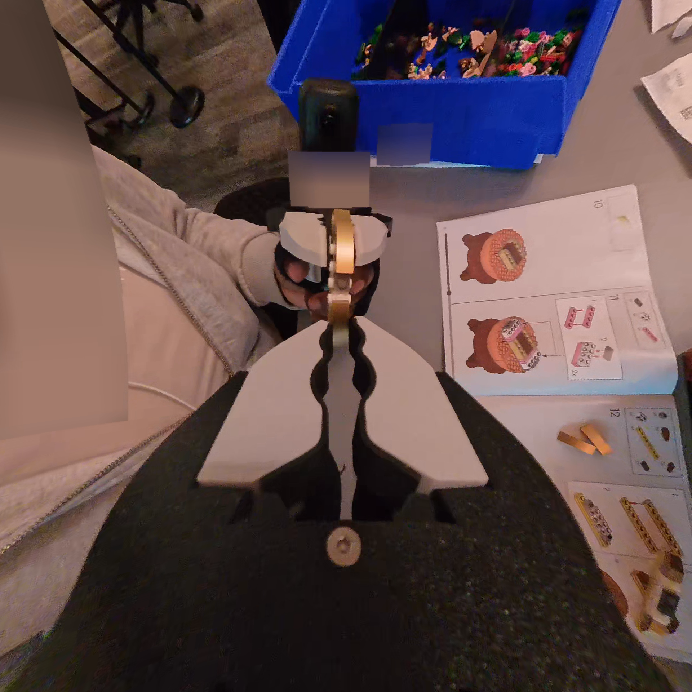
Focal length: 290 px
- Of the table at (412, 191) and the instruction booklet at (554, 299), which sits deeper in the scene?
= table
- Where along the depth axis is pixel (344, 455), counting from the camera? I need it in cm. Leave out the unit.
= 33.0
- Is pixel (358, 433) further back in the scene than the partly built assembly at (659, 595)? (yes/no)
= no
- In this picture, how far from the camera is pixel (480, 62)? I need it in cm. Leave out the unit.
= 33.9
